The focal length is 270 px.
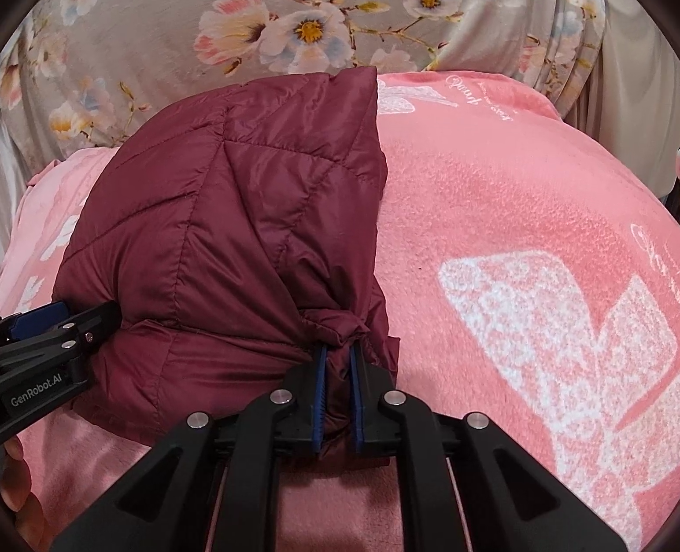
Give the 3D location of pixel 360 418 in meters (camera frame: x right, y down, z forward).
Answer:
(0.006, 0.042, 0.072)

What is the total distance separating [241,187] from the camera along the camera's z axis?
0.112m

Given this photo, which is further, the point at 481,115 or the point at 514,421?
the point at 481,115

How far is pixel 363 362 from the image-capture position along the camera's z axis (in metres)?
0.098

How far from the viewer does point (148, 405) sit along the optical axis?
0.274ft

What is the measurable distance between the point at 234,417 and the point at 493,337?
0.128 m

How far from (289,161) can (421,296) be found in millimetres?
100

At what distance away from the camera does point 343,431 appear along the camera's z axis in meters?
0.098

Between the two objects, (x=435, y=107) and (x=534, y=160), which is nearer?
(x=534, y=160)

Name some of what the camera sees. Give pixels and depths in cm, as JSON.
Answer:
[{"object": "pink blanket", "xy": [514, 210], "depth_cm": 19.0}, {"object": "jacket", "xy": [232, 210], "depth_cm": 10.8}]

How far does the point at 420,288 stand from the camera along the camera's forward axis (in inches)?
6.00

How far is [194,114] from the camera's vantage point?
0.140m

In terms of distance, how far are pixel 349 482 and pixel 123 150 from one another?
268 millimetres

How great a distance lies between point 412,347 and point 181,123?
0.197 metres

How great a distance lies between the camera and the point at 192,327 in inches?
4.00

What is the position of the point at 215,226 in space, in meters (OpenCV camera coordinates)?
(-0.052, -0.021, 0.104)

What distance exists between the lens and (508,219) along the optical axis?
182mm

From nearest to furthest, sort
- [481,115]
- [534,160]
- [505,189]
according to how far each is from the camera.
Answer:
1. [505,189]
2. [534,160]
3. [481,115]
